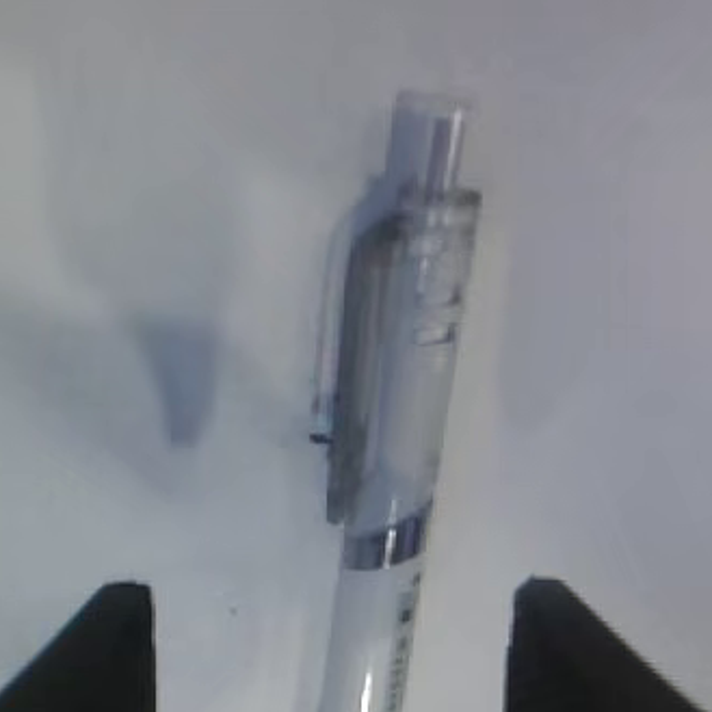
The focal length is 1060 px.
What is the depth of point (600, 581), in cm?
15.5
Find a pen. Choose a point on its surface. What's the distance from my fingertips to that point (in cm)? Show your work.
Where the fingertips would meet: pixel (330, 658), depth ≈ 12.0 cm
Pen: pixel (407, 267), depth ≈ 13.2 cm
Forward = object depth − fingertip depth = 13.2 − 12.0 = 1.2 cm
Right of the fingertips ≈ 1.0 cm
Down from the fingertips ≈ -4.5 cm
Total distance = √(forward² + right² + down²) = √(1.2² + 1.0² + (-4.5)²) = 4.8 cm
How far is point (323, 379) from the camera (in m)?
0.145
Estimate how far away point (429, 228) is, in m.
0.131
